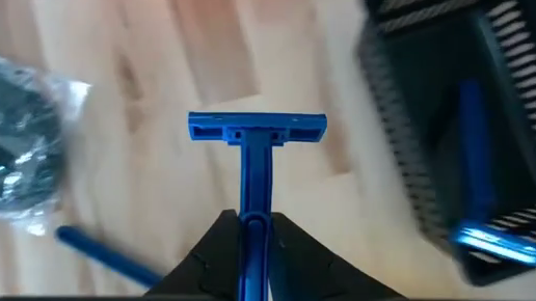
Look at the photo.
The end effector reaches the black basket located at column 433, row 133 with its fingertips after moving 5.2 inches right, 0.2 inches up and 4.9 inches forward.
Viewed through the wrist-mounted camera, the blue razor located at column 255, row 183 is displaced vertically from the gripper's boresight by 0.8 inches up.
